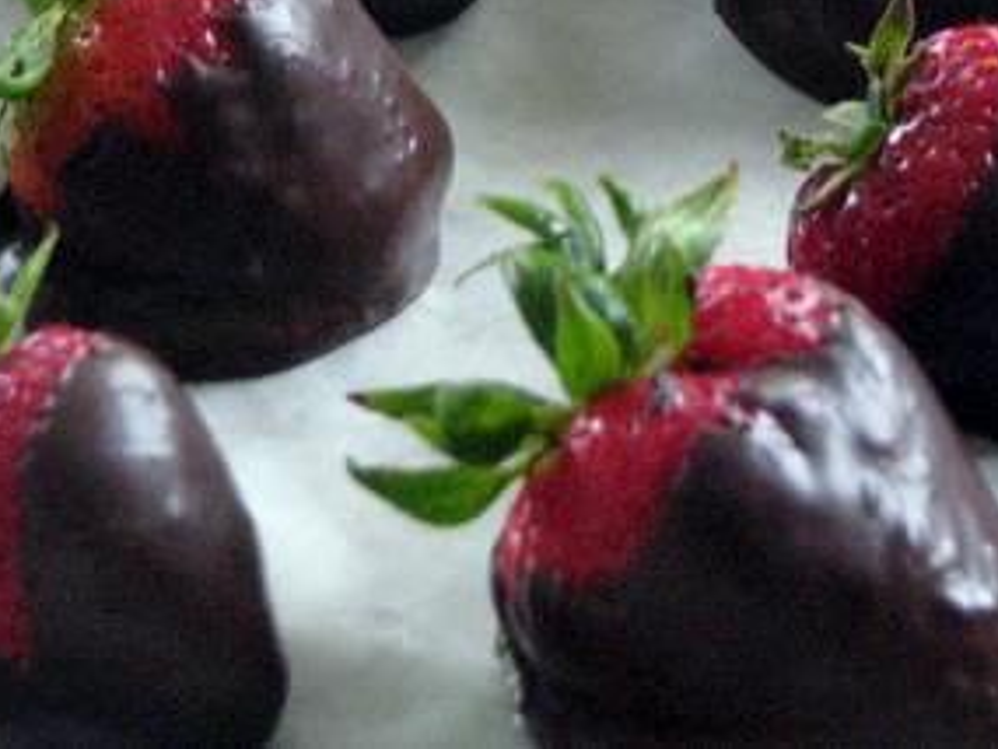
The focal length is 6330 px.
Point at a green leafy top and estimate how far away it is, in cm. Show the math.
Pixel: (569, 327)
Edge pixels: (400, 509), (723, 173)
Apparent size = √((723 - 400)² + (509 - 173)²) = 466 px
Actual size ≈ 3.4 cm
Distance = focal length × actual size / apparent size = 6330 × 3.4 / 466 = 46.2 cm
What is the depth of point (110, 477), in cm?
46.9
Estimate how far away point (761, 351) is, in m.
0.467
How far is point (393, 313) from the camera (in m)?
0.525
